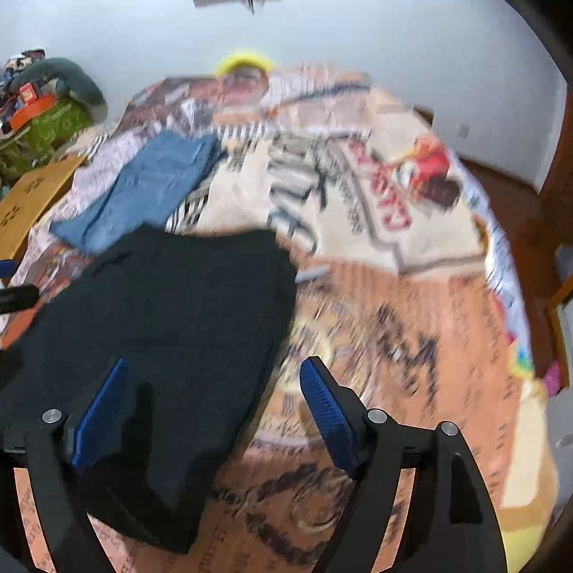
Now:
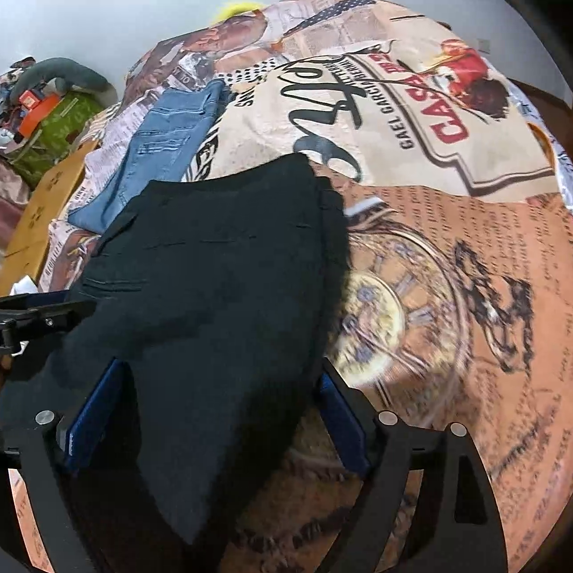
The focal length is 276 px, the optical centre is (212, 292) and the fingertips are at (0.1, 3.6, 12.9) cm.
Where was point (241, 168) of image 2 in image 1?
[223, 227]
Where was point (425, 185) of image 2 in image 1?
[364, 263]
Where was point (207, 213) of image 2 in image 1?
[196, 263]
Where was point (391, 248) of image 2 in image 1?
[329, 306]
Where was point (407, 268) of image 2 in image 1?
[338, 321]
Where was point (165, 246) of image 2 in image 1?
[154, 283]
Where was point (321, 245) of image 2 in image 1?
[278, 299]
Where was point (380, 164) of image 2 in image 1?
[333, 241]
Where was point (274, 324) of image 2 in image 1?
[236, 351]
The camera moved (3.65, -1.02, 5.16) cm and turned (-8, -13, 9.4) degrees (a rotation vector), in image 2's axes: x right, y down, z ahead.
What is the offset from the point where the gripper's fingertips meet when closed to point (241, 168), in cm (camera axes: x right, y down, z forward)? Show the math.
In image 1: (223, 227)
Lens distortion: small
With the camera's turn undone = (223, 227) rotated by (8, 13, -9.4) degrees = (274, 175)
Shift in x = 274 - 241 = 33 px
Pixels from centre = 274 - 212 = 62 px
Depth = (focal length · move right - pixels from centre · move ahead) / shift = (276 · 3.65 - 62 · 5.16) / 33 = (1007.4 - 319.92) / 33 = 687.48 / 33 = 20.8 cm
Right of the camera ≈ 2.3 cm
Down from the camera ≈ -10.2 cm
From the fingertips = (right, down, depth) - fingertips = (2.3, -10.2, 20.8) - (0.1, 3.6, 12.9) = (2.2, -13.8, 7.9) cm
Between the fingers? no
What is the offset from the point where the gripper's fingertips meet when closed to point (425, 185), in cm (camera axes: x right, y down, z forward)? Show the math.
In image 1: (364, 263)
Lens distortion: too large to triangulate
Depth ≈ 15.0 cm
Right of the camera ≈ 16.1 cm
Down from the camera ≈ -8.1 cm
From the fingertips = (right, down, depth) - fingertips = (16.1, -8.1, 15.0) - (0.1, 3.6, 12.9) = (16.0, -11.7, 2.1) cm
Between the fingers? no
